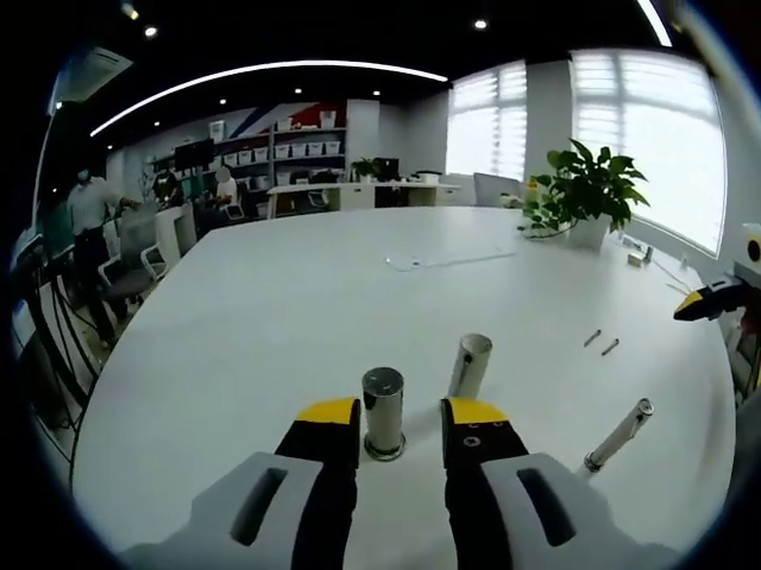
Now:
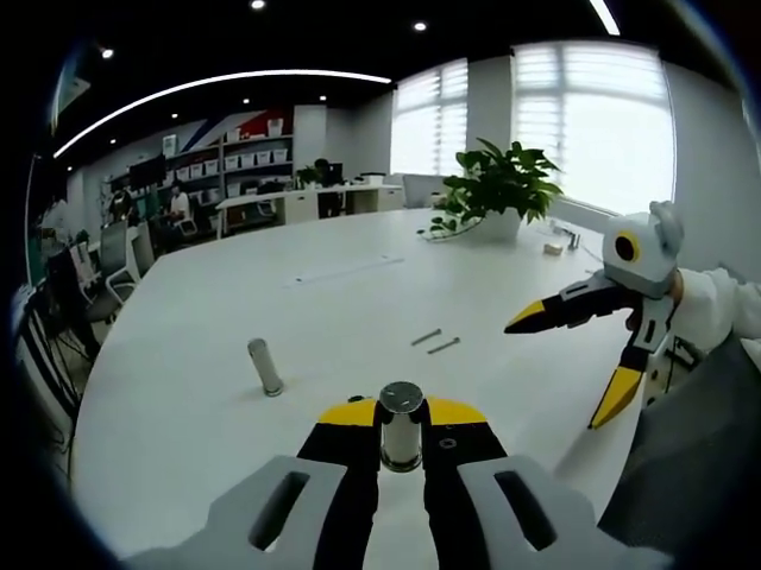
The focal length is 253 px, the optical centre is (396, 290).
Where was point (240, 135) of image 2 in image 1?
[292, 125]
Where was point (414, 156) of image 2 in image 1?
[471, 156]
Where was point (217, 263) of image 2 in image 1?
[290, 238]
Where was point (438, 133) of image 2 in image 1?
[496, 135]
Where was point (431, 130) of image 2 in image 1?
[489, 131]
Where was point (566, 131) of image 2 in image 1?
[626, 141]
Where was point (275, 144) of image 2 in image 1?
[327, 136]
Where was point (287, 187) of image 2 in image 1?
[340, 178]
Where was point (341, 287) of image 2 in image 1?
[473, 277]
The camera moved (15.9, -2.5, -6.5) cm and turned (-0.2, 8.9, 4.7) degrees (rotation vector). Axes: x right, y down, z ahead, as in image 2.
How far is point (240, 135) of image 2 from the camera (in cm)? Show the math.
Match in image 1: (292, 125)
Lens distortion: too large to triangulate
Estimated depth ≈ 350.2 cm
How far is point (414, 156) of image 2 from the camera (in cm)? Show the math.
Match in image 1: (471, 156)
Lens distortion: too large to triangulate
Estimated depth ≈ 343.3 cm
